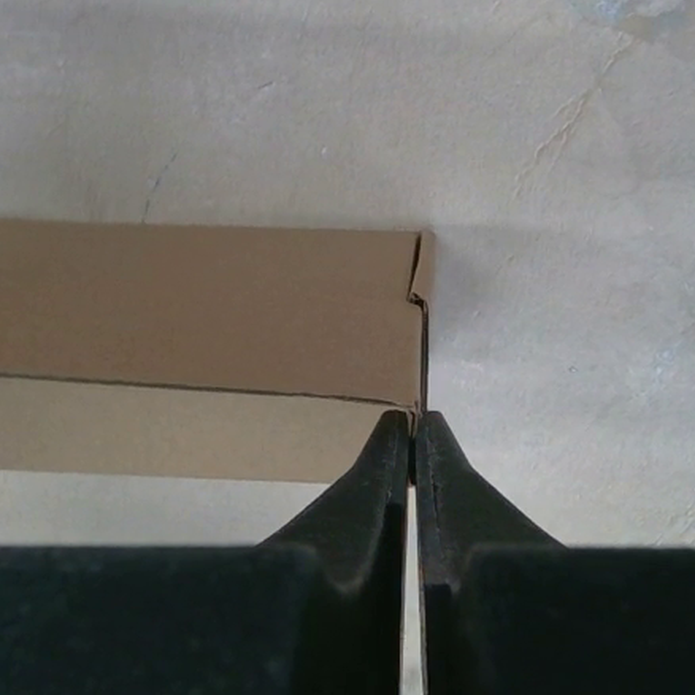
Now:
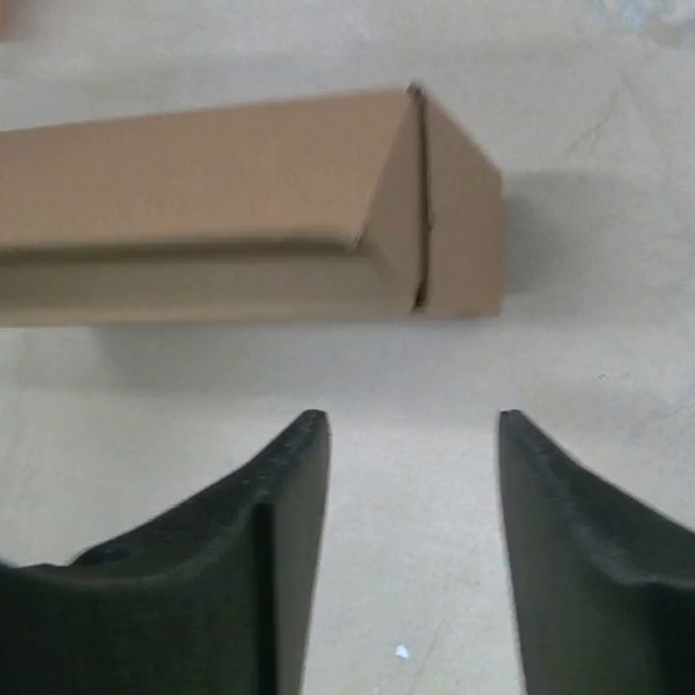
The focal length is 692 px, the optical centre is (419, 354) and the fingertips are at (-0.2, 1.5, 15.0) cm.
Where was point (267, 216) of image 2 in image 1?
[309, 385]
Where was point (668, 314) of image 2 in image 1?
[634, 311]
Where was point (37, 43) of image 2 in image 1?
out of view
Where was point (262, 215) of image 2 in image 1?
[303, 383]
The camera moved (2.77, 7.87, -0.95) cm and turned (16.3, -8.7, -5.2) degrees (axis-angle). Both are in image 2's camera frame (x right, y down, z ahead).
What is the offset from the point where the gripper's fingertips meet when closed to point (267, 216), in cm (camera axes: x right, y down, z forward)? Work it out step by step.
Same point in image 1: (309, 385)
Lens distortion: small
With the camera's turn undone = (309, 385) rotated by (-16.3, 8.7, 5.2) degrees = (401, 583)
Parallax in y = 583 - 216 = 367 px
Pixels from centre = 583 - 354 = 229 px
Depth = (focal length * move down - pixels from centre * move ahead) / parallax = (692 * 7.87 - 229 * (-0.95)) / 367 = (5446.04 - (-217.55)) / 367 = 5663.59 / 367 = 15.4 cm
Right of the camera = (x - centre x) * depth / focal length = (267 - 419) * 15.4 / 692 = -3.4 cm
Down from the camera = (y - centre y) * depth / focal length = (216 - 354) * 15.4 / 692 = -3.1 cm
From the fingertips = (right, down, depth) - fingertips = (-3.4, -3.1, 15.4) - (-0.2, 1.5, 15.0) = (-3.2, -4.6, 0.4) cm
Between the fingers? no
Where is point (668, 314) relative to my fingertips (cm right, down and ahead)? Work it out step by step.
Same point in image 1: (634, 311)
Lens distortion: small
With the camera's turn undone = (634, 311) rotated by (-16.3, 8.7, 5.2) degrees = (758, 541)
Parallax in y = 541 - 314 = 227 px
Pixels from centre = 541 - 354 = 187 px
Depth = (focal length * move down - pixels from centre * move ahead) / parallax = (692 * 7.87 - 187 * (-0.95)) / 227 = (5446.04 - (-177.65)) / 227 = 5623.69 / 227 = 24.8 cm
Right of the camera = (x - centre x) * depth / focal length = (668 - 419) * 24.8 / 692 = 8.9 cm
Down from the camera = (y - centre y) * depth / focal length = (314 - 354) * 24.8 / 692 = -1.4 cm
From the fingertips = (right, down, depth) - fingertips = (8.9, -1.4, 24.8) - (-0.2, 1.5, 15.0) = (9.1, -2.9, 9.8) cm
Between the fingers? no
